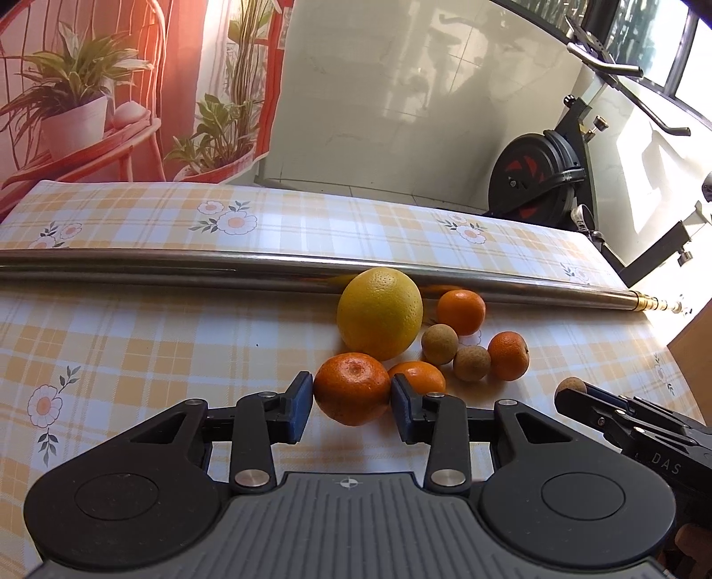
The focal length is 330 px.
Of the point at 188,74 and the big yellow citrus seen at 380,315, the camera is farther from the point at 188,74.
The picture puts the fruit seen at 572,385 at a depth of 18.6 centimeters.
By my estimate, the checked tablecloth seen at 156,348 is 19.1 centimeters from the camera.
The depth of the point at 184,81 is 55.0 centimeters.
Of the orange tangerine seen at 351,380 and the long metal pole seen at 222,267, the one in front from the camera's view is the orange tangerine.
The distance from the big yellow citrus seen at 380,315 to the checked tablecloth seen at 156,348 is 14.7 centimeters.
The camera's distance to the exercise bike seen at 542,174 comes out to 99.4 centimeters.
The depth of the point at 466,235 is 37.8 centimeters.
